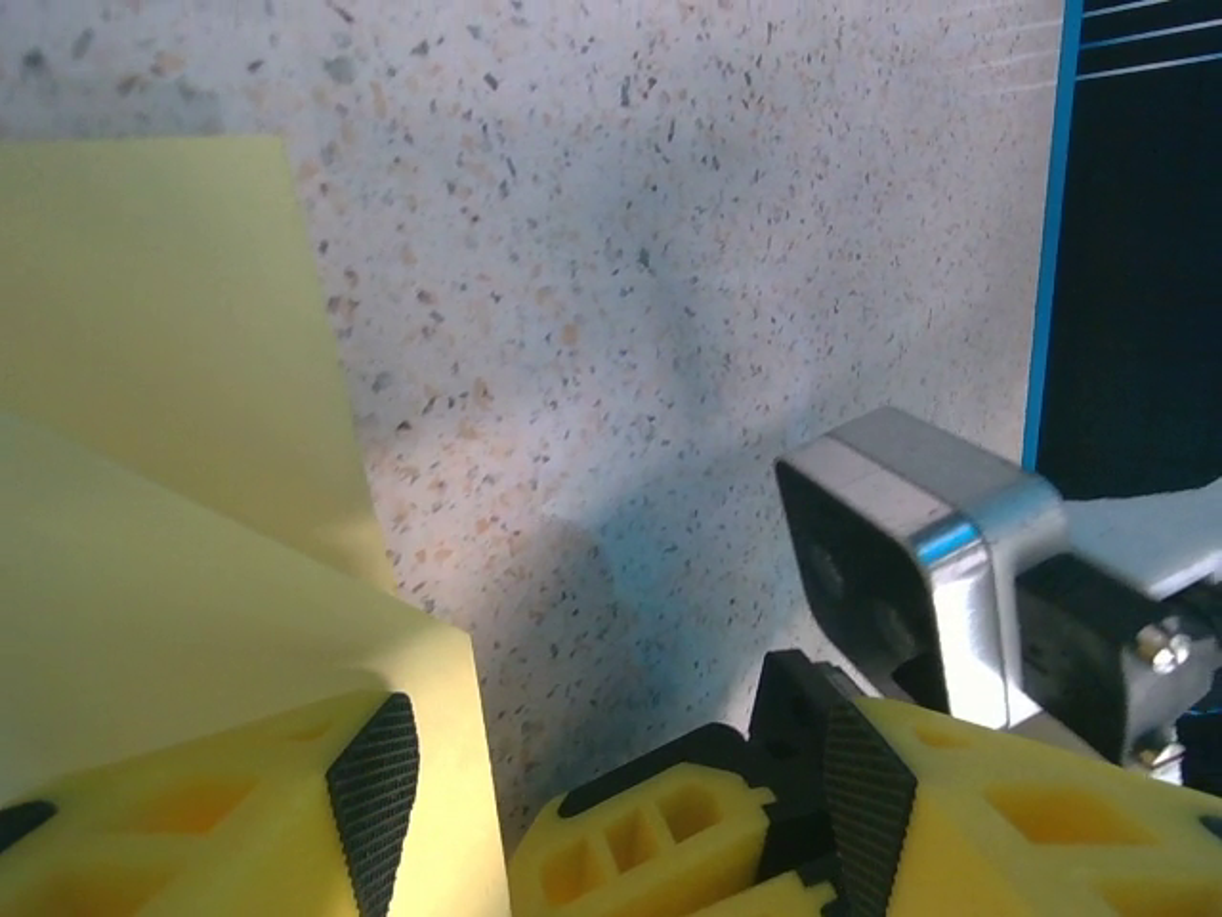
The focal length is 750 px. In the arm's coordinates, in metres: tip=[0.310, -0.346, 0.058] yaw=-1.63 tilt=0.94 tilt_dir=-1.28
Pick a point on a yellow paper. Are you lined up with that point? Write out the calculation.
Yellow paper: at (172, 574)
Spot straight below the gripper: (484, 671)
Gap right in the picture ≈ -0.039 m
Gap up in the picture ≈ 0.025 m
Picture right, in the arm's axes = (cos(yaw), sin(yaw)) = (cos(-1.63), sin(-1.63)) = (-0.059, -0.998)
Picture up, in the arm's axes = (-sin(yaw), cos(yaw)) = (0.998, -0.059)
Move = gap right × picture right + gap up × picture up = -0.039 × (-0.059, -0.998) + 0.025 × (0.998, -0.059) = (0.027, 0.037) m
New position = tip + move = (0.310, -0.346) + (0.027, 0.037) = (0.337, -0.309) m
Length of the move = √(0.027² + 0.037²) = 0.046 m
Lined up (within 0.02 m)? 0.046 ≥ 0.02, so no
